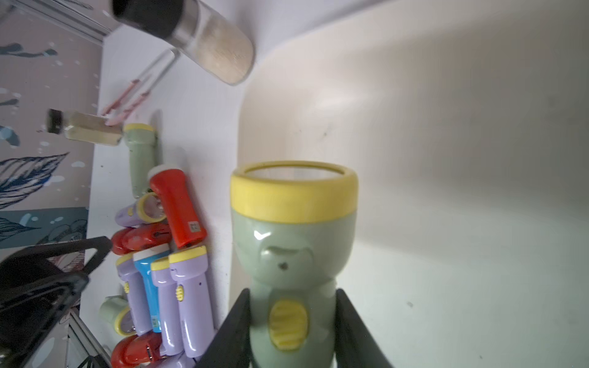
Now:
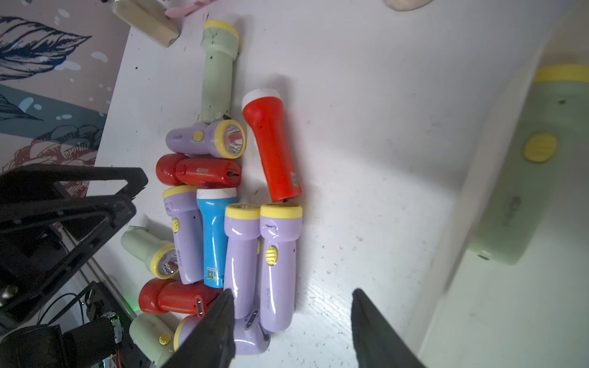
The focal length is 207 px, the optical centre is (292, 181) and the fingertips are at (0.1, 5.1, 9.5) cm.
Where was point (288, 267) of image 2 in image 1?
[197, 299]
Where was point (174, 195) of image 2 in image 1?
[123, 262]
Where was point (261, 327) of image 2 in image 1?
[187, 356]
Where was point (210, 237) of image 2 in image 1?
[148, 290]
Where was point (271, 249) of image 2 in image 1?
[178, 287]
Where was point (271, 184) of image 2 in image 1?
[176, 235]
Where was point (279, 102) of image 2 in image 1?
[175, 171]
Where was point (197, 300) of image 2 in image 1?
[146, 347]
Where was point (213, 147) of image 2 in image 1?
[139, 217]
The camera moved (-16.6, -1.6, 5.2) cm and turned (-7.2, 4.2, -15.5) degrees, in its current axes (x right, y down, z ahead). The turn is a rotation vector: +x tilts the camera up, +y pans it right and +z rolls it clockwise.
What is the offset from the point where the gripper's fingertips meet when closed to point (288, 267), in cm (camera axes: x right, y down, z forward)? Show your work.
Match in image 1: (197, 299)
Lens distortion: small
Without the rotation = (197, 299) rotated by (7.2, -4.2, 15.5) degrees = (159, 240)
Disparity in x = 159 - 288 = -129 px
Pixels from centre = 159 - 292 = -133 px
Depth = (focal length * move right - pixels from centre * move ahead) / disparity = (207 * (-16.6) - (-133) * 5.2) / (-129) = (-3436.2 - (-691.6)) / (-129) = -2744.6 / (-129) = 21.3 cm
Right of the camera ~ -0.4 cm
Down from the camera ~ 8.3 cm
Offset = (right, down, depth) - fingertips = (-0.4, 8.3, 21.3) - (0.1, 5.1, 9.5) = (-0.5, 3.2, 11.8) cm
Between the fingers? no
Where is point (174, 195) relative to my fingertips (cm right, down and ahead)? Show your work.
Match in image 1: (123, 262)
Lens distortion: small
Without the rotation = (123, 262) rotated by (7.2, -4.2, 15.5) degrees = (88, 187)
Disparity in x = 88 - 174 = -86 px
Pixels from centre = 88 - 292 = -204 px
Depth = (focal length * move right - pixels from centre * move ahead) / disparity = (207 * (-16.6) - (-204) * 5.2) / (-86) = (-3436.2 - (-1060.8)) / (-86) = -2375.4 / (-86) = 27.6 cm
Right of the camera ~ -15.8 cm
Down from the camera ~ 1.7 cm
Offset = (right, down, depth) - fingertips = (-15.8, 1.7, 27.6) - (0.1, 5.1, 9.5) = (-15.9, -3.4, 18.1) cm
Between the fingers? no
